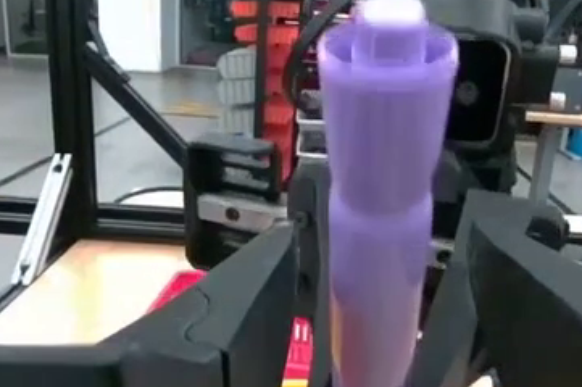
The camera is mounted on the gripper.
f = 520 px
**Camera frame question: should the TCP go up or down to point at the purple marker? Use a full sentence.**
For the jaws to point directly at the purple marker, the camera frame direction is up.

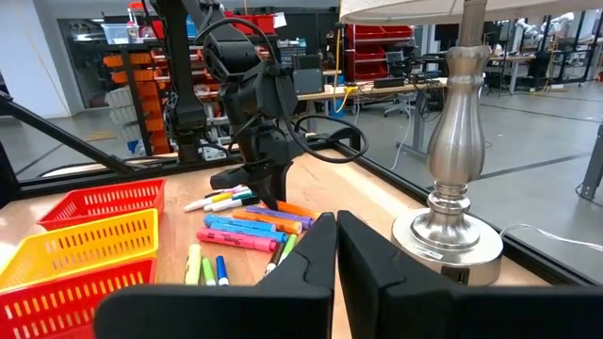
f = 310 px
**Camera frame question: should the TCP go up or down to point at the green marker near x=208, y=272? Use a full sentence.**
For the jaws to point directly at the green marker near x=208, y=272, the camera frame direction is down.

